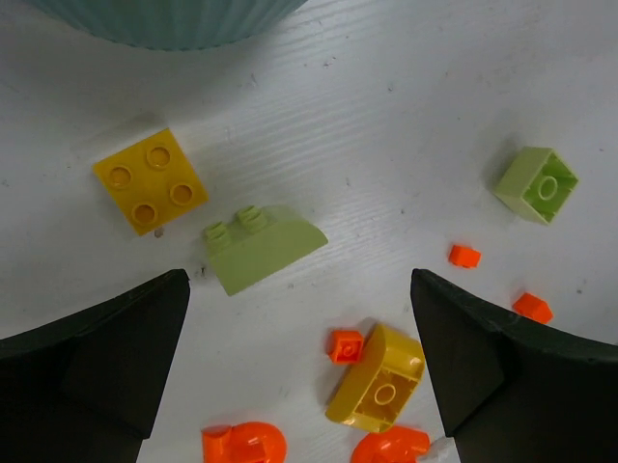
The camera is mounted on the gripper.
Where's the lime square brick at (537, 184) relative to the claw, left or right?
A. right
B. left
A

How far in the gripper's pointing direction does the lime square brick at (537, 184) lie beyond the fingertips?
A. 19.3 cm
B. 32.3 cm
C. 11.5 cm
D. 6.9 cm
D

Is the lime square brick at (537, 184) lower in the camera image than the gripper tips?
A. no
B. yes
A

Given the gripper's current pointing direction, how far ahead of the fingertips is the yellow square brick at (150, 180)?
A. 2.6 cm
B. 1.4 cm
A

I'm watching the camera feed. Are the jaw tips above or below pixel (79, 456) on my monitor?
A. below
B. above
B

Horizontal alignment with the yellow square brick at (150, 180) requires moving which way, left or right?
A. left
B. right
A

